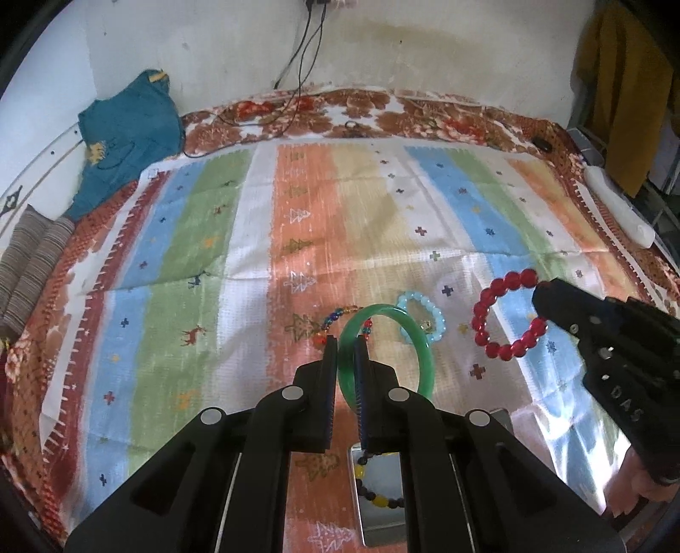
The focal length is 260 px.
measured depth of the striped cloth seen at (255, 255) (inches):
14.0
the shiny metal box seen at (378, 494) compared to the floral blanket seen at (361, 111), nearer:
shiny metal box
the shiny metal box seen at (378, 494) to point (419, 160) straight line (inches):
24.6
point (419, 160) distance from lens (inches):
21.8
measured depth of point (516, 277) (inches):
5.7
